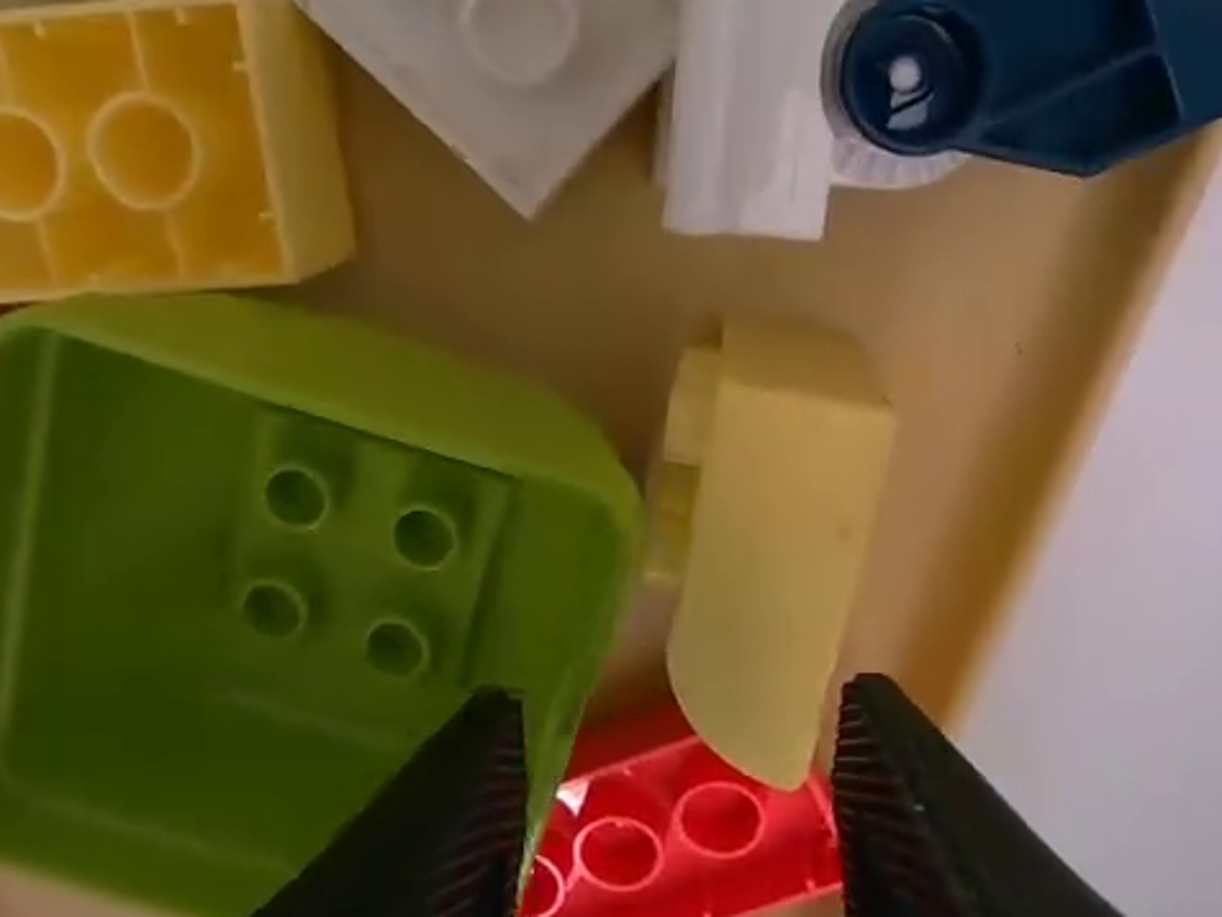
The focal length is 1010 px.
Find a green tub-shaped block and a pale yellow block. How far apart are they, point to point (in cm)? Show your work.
Green tub-shaped block: at (224, 597), depth: about 12.9 cm
Pale yellow block: at (784, 517), depth: about 10.9 cm
Difference across the image: about 7.1 cm
Depth difference = 12.9 - 10.9 = 2.0 cm
Straight-line distance = sqrt(difference across the image^2 + depth difference^2) = sqrt(7.1^2 + 2.0^2) = 7.4 cm
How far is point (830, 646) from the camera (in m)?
0.113
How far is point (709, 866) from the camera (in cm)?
14.7
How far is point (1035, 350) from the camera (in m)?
0.134
